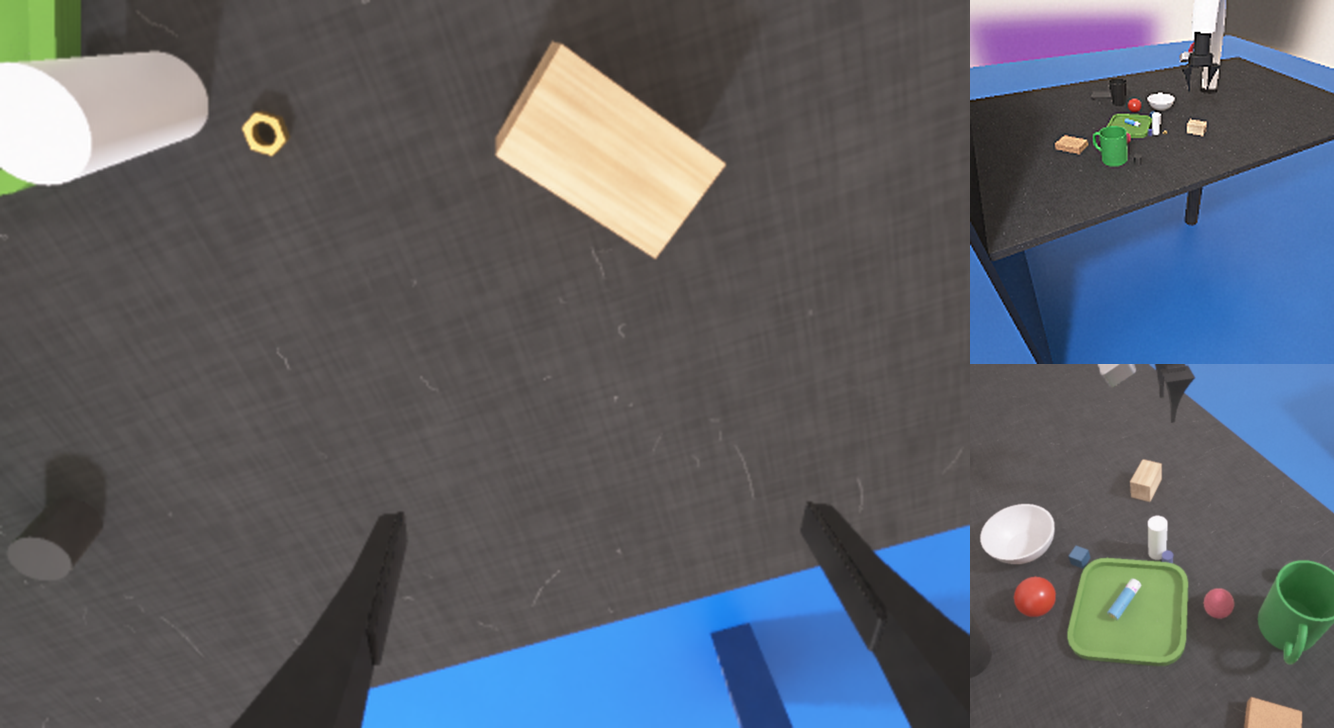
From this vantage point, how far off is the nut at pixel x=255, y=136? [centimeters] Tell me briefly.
Approximately 24cm.
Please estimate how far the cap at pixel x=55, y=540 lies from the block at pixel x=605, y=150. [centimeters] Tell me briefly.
Best guess: 29cm.
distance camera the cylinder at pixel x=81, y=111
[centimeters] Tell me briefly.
17cm.
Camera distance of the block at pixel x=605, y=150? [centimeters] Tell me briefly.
Somewhere near 20cm.
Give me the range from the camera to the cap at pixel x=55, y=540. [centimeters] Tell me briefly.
Approximately 30cm.
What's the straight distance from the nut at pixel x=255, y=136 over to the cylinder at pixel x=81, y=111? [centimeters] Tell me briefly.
~7cm
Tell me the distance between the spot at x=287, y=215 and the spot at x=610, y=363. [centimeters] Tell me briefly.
The distance is about 15cm.
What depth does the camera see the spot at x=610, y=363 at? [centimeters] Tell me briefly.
It's 28cm away.
